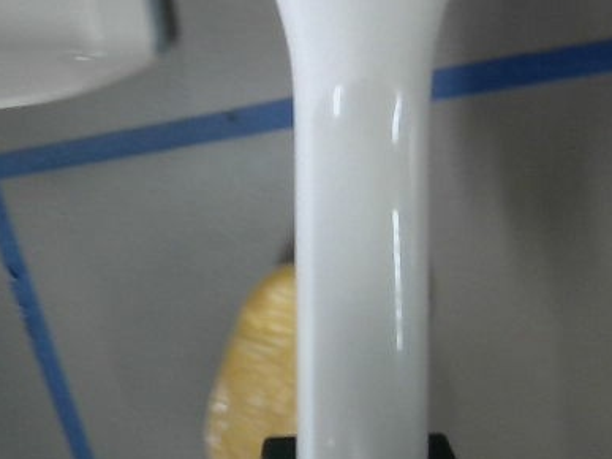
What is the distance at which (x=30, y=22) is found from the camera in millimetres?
242

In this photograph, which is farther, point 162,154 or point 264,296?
point 162,154

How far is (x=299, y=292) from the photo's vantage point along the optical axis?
13.0cm

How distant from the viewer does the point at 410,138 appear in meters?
0.123

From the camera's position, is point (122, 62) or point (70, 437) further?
point (70, 437)

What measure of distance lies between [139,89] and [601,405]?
196 mm

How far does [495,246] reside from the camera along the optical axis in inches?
9.63

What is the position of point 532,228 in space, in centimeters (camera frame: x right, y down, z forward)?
(7.4, 0.0, 24.0)

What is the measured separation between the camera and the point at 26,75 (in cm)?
24.7

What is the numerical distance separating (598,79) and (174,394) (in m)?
0.196

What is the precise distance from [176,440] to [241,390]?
0.300 feet

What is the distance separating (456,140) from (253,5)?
0.077m

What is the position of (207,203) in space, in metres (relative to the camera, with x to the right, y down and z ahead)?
(-0.035, -0.009, 0.259)

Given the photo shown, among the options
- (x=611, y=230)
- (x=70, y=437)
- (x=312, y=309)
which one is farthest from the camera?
(x=70, y=437)

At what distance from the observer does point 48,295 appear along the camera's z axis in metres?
0.289

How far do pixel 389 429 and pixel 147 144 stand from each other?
15.8 centimetres

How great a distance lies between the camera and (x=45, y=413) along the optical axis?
0.315 m

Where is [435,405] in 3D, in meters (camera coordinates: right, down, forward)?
(0.048, 0.066, 0.274)

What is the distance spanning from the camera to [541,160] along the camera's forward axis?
0.231 metres

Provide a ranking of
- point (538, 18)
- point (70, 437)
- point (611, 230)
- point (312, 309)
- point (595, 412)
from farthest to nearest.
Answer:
point (70, 437)
point (595, 412)
point (611, 230)
point (538, 18)
point (312, 309)

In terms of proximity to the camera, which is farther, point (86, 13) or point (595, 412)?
point (595, 412)

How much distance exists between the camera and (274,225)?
25.7 cm

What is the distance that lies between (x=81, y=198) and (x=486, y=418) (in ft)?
0.557
